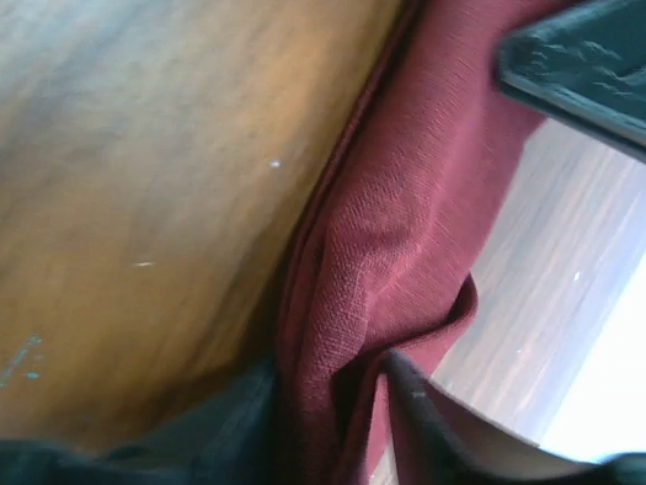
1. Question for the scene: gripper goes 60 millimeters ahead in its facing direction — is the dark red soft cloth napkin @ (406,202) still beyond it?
no
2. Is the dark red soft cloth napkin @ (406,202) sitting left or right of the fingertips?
The answer is right.
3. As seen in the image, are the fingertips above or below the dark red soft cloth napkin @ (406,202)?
In the image, the fingertips are below the dark red soft cloth napkin @ (406,202).
